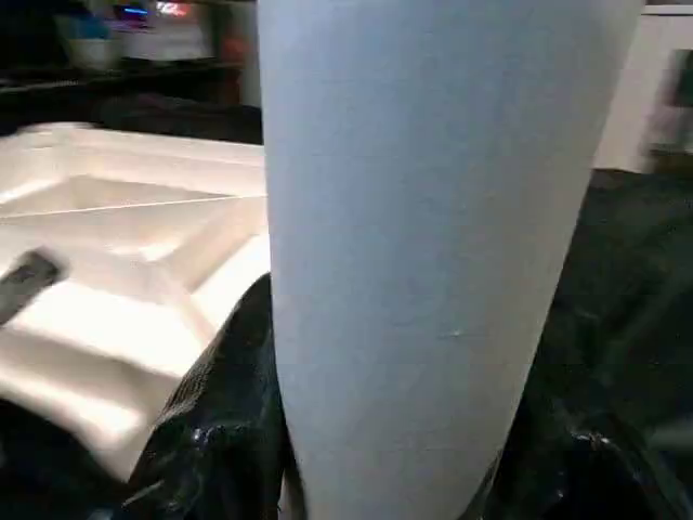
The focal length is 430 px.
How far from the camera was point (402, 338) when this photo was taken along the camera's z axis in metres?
0.06

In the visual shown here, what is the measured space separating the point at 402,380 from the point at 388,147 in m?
0.03

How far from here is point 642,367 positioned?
215 mm

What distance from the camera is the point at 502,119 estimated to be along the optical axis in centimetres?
4.4

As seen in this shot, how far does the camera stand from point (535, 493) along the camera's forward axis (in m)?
0.07

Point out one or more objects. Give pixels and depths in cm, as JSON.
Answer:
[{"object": "tube", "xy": [432, 248], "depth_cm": 5.0}]

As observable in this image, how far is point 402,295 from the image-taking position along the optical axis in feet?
0.17

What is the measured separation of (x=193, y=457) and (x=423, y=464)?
35 millimetres

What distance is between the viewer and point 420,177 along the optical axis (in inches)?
1.84

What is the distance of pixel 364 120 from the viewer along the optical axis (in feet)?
0.15

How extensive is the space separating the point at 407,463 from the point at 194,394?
0.112 feet

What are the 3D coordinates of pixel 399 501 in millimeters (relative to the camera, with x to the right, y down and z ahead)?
(9, 39, 70)

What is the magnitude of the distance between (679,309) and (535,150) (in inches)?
11.01

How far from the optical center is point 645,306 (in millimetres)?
259

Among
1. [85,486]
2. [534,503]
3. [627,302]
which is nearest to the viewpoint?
[534,503]

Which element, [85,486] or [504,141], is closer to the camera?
[504,141]

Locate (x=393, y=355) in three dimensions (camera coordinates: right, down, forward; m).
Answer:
(0.006, 0.012, 0.057)
